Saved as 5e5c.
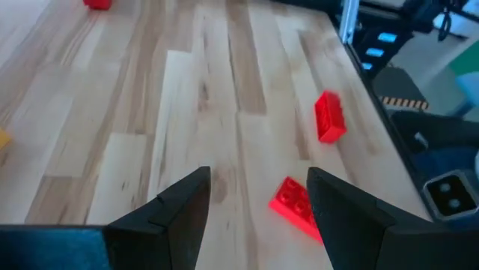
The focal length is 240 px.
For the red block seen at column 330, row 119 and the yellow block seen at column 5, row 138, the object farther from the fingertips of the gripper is the yellow block.
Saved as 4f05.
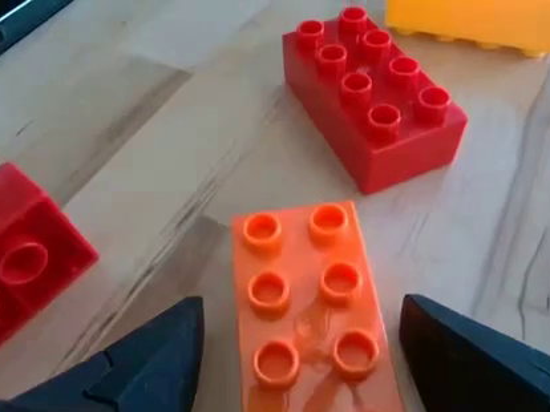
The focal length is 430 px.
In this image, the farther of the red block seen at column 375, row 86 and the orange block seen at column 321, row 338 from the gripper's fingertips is the red block.
